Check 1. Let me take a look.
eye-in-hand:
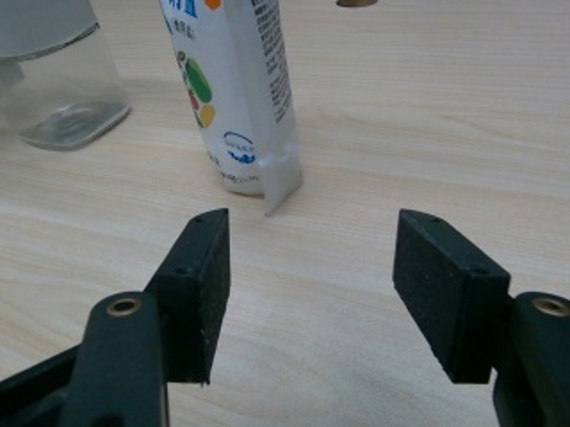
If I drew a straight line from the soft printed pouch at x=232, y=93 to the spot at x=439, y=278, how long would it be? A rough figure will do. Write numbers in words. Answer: Eleven centimetres
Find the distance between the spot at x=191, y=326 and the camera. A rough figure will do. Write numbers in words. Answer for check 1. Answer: Seven centimetres
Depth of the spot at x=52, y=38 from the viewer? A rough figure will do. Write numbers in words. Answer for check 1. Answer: Twenty-four centimetres
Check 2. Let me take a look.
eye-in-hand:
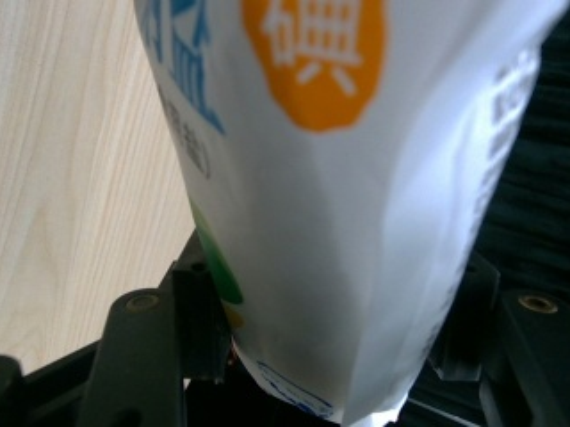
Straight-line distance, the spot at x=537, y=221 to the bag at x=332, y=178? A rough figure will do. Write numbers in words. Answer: One hundred seventy-six centimetres
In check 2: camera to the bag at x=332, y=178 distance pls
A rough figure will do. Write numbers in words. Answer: Five centimetres
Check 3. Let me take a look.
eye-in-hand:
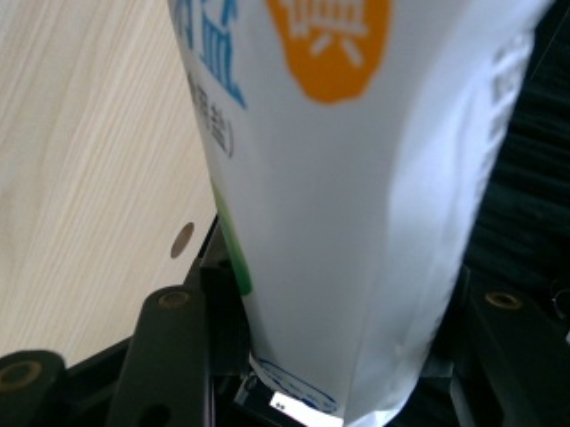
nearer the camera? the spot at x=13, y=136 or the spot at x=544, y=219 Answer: The spot at x=13, y=136
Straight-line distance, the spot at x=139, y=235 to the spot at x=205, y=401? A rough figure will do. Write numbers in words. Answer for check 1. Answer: Ten centimetres
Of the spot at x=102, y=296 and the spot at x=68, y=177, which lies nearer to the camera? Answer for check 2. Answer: The spot at x=68, y=177
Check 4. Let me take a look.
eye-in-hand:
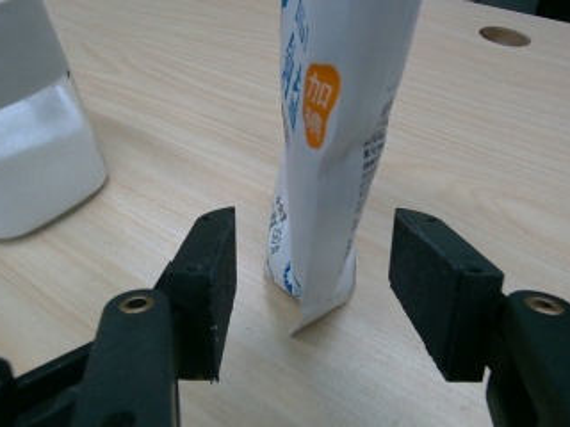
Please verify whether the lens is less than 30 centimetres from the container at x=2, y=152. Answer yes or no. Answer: Yes
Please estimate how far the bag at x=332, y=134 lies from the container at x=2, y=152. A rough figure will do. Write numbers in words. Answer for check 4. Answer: Fifteen centimetres
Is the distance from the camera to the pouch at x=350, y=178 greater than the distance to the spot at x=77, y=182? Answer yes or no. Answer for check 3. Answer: No
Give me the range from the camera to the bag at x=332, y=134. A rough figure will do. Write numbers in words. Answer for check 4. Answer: Eight centimetres
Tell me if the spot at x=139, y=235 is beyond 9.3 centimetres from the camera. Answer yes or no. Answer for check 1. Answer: Yes
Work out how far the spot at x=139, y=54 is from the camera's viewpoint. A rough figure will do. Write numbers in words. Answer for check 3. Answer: Twenty-four centimetres
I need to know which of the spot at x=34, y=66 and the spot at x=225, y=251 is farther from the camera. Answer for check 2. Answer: The spot at x=34, y=66
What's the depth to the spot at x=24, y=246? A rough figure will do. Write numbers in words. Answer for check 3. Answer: Twenty-two centimetres
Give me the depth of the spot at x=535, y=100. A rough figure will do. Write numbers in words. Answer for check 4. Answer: Thirty-one centimetres
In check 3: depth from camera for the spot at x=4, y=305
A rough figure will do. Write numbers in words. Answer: Twenty-three centimetres
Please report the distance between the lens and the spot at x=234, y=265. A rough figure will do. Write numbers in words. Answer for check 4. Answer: Ten centimetres
